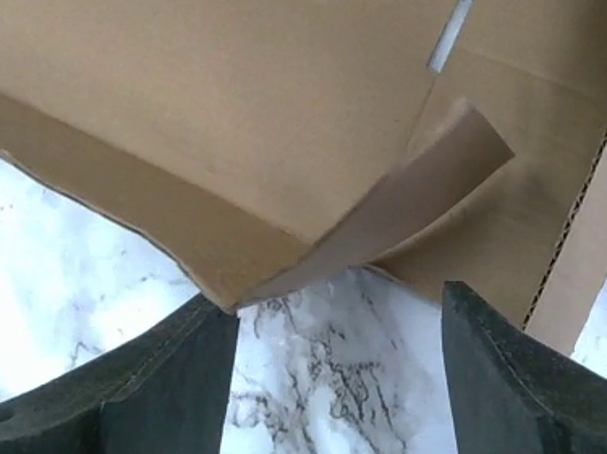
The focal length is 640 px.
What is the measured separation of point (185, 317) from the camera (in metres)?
0.121

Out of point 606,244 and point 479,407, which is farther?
point 606,244

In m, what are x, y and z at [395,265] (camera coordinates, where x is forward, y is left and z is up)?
(0.183, -0.027, -0.011)

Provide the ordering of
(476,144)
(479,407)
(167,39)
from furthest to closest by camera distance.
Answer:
(167,39) → (476,144) → (479,407)

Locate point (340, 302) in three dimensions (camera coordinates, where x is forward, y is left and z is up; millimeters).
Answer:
(190, -11, -23)

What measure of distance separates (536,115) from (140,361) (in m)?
0.128

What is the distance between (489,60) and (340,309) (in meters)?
0.085

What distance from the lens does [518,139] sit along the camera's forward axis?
0.175 meters

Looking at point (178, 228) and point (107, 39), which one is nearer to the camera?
point (178, 228)

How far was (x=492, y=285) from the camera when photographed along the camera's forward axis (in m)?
0.175

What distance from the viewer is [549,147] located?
0.172 metres

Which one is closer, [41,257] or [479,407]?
[479,407]

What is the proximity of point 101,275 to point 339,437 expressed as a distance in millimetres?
91

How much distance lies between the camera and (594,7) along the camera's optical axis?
170mm

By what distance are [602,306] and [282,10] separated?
12.9 centimetres

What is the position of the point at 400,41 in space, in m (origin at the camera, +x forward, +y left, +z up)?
(0.185, -0.029, 0.055)

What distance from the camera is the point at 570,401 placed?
76 millimetres

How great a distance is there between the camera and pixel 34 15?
0.714 feet

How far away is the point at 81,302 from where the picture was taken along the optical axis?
21.2cm

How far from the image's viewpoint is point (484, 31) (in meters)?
0.178

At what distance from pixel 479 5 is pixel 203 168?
9.6 cm

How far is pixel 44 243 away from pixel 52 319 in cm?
2.5

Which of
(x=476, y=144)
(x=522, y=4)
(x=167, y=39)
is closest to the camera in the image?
(x=476, y=144)
